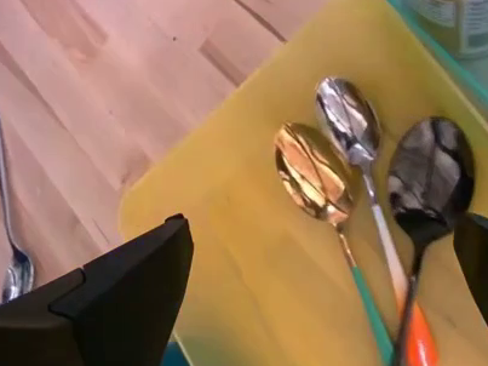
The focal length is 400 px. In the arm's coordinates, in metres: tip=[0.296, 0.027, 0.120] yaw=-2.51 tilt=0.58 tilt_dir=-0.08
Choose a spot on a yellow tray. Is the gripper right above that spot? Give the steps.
Yellow tray: at (273, 333)
Spot straight below the gripper: (407, 207)
Error right in the picture ≈ -0.090 m
Error up in the picture ≈ -0.089 m
Picture right, in the arm's axes = (cos(yaw), sin(yaw)) = (cos(-2.51), sin(-2.51)) = (-0.807, -0.590)
Picture up, in the arm's axes = (-sin(yaw), cos(yaw)) = (0.590, -0.807)
Move = error right × picture right + error up × picture up = -0.090 × (-0.807, -0.590) + (-0.089) × (0.590, -0.807) = (0.020, 0.125) m
Target = tip + move = (0.296, 0.027) + (0.020, 0.125) = (0.316, 0.152) m
Distance to move = √(0.020² + 0.125²) = 0.127 m
Lined up (within 0.02 m)? 0.127 ≥ 0.02, so no
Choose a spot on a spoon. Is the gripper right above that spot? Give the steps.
Spoon: at (432, 161)
Spot straight below the gripper: (407, 207)
Error right in the picture ≈ 0.013 m
Error up in the picture ≈ 0.023 m
Picture right, in the arm's axes = (cos(yaw), sin(yaw)) = (cos(-2.51), sin(-2.51)) = (-0.807, -0.590)
Picture up, in the arm's axes = (-sin(yaw), cos(yaw)) = (0.590, -0.807)
Move = error right × picture right + error up × picture up = 0.013 × (-0.807, -0.590) + 0.023 × (0.590, -0.807) = (0.003, -0.026) m
Target = tip + move = (0.296, 0.027) + (0.003, -0.026) = (0.299, 0.001) m
Distance to move = √(0.003² + (-0.026)²) = 0.026 m
Lined up (within 0.02 m)? 0.026 ≥ 0.02, so no
